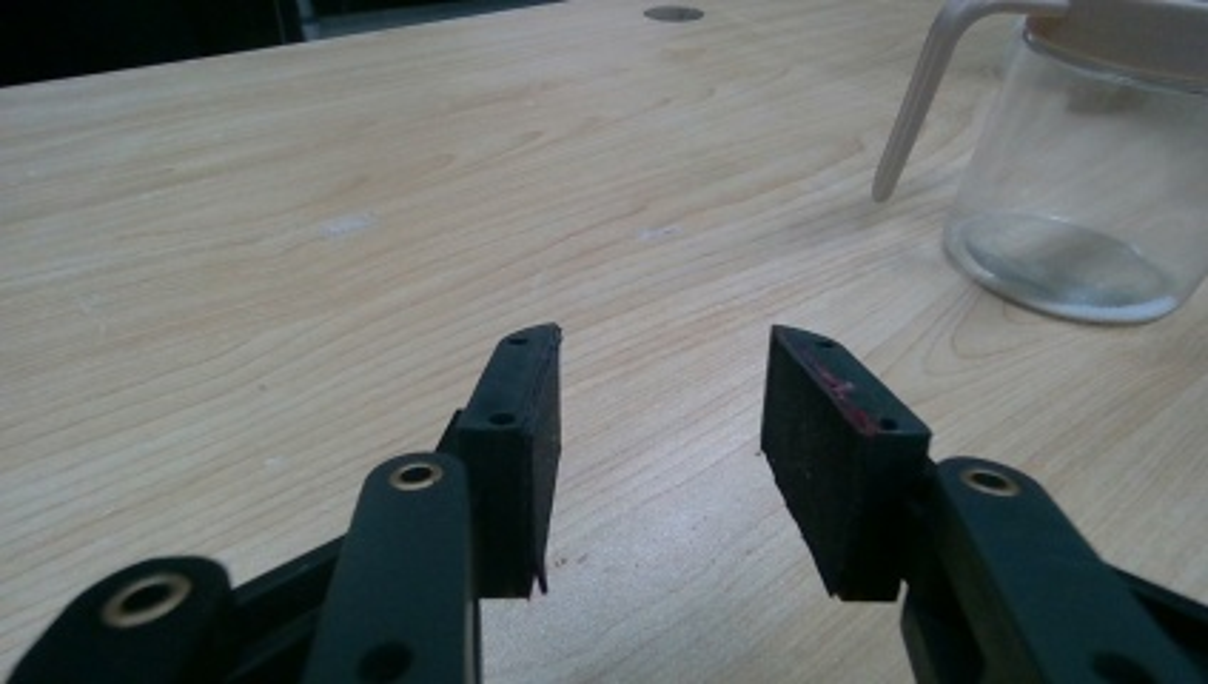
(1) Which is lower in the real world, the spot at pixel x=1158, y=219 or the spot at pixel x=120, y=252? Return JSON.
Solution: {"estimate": "spot at pixel x=120, y=252"}
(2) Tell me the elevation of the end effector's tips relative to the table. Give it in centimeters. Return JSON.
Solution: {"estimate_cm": 5}
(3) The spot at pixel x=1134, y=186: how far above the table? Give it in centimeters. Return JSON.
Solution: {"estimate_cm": 5}
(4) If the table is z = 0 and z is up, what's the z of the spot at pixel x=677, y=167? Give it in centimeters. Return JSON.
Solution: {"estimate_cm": 0}
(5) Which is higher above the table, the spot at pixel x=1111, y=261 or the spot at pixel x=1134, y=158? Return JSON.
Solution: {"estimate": "spot at pixel x=1134, y=158"}
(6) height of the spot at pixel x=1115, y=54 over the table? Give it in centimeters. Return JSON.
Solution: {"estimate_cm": 8}
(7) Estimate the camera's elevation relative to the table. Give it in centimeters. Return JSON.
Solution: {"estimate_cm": 13}
